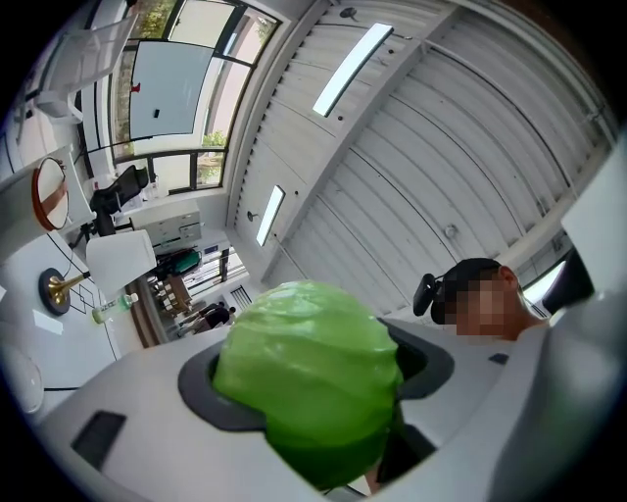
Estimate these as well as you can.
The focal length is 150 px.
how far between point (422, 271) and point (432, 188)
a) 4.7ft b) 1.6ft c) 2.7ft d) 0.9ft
c)
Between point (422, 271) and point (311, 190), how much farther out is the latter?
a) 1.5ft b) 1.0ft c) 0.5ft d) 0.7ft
b)
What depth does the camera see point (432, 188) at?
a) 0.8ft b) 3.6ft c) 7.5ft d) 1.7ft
b)
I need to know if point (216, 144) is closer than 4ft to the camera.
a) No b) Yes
a)
